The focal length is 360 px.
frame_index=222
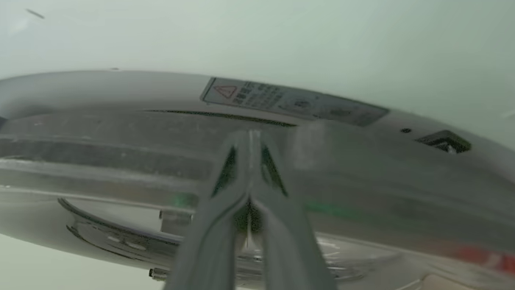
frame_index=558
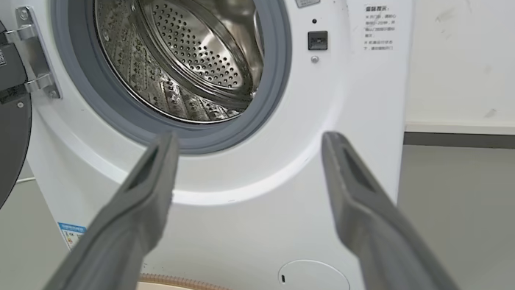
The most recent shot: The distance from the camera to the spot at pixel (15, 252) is 858mm.
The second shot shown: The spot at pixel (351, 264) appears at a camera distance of 558mm.
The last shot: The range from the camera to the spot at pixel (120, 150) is 582mm.
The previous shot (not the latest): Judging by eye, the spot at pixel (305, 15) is 106mm from the camera.
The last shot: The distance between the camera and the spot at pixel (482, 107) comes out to 971mm.
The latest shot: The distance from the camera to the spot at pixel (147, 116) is 589mm.
